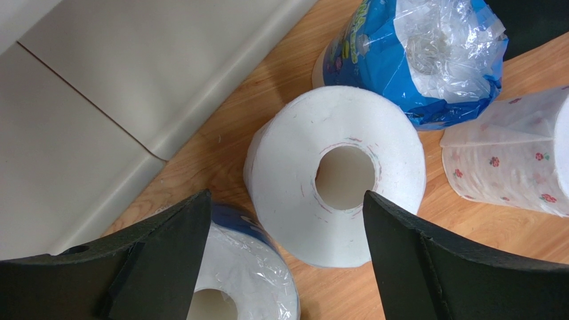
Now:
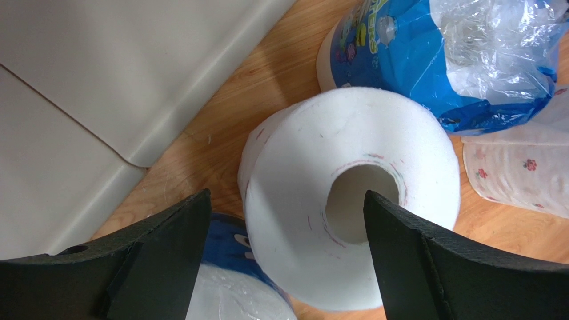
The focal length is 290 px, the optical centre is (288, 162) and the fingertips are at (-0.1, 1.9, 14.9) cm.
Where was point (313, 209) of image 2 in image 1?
[305, 179]
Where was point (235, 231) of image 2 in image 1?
[241, 214]
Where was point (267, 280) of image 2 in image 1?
[267, 240]
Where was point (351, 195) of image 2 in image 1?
[336, 171]
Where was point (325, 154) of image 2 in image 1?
[315, 136]
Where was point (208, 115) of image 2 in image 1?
[219, 118]
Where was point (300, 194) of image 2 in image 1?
[294, 167]
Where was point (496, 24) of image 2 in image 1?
[450, 42]
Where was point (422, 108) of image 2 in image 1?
[392, 103]
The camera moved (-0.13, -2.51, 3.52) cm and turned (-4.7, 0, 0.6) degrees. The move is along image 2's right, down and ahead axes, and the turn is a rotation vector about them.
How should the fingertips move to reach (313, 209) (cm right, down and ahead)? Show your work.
Match in image 1: (305, 179)
Lens distortion: small
With the camera's turn undone = (305, 179) rotated by (4.7, 0, -0.6) degrees = (305, 155)
Parallax in y = 155 - 209 = -54 px
Pixels from centre = 155 - 162 = -7 px
Depth = (focal length * move down - pixels from centre * move ahead) / parallax = (290 * (-2.51) - (-7) * 3.52) / (-54) = (-727.9 - (-24.64)) / (-54) = -703.26 / (-54) = 13.0 cm
Right of the camera = (x - centre x) * depth / focal length = (313 - 288) * 13.0 / 290 = 1.1 cm
Down from the camera = (y - centre y) * depth / focal length = (209 - 162) * 13.0 / 290 = 2.1 cm
Offset = (right, down, depth) - fingertips = (1.1, 2.1, 13.0) - (-0.1, 1.9, 14.9) = (1.2, 0.2, -1.9) cm
Between the fingers? maybe
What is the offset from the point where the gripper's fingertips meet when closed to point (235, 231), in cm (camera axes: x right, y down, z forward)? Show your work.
Match in image 1: (241, 214)
Lens distortion: small
With the camera's turn undone = (241, 214) rotated by (4.7, 0, -0.6) degrees = (242, 190)
Parallax in y = 190 - 231 = -41 px
Pixels from centre = 190 - 162 = 28 px
Depth = (focal length * move down - pixels from centre * move ahead) / parallax = (290 * (-2.51) - 28 * 3.52) / (-41) = (-727.9 - 98.56) / (-41) = -826.46 / (-41) = 20.2 cm
Right of the camera = (x - centre x) * depth / focal length = (235 - 288) * 20.2 / 290 = -3.7 cm
Down from the camera = (y - centre y) * depth / focal length = (231 - 162) * 20.2 / 290 = 4.8 cm
Offset = (right, down, depth) - fingertips = (-3.7, 4.8, 20.2) - (-0.1, 1.9, 14.9) = (-3.6, 2.9, 5.3) cm
Between the fingers? no
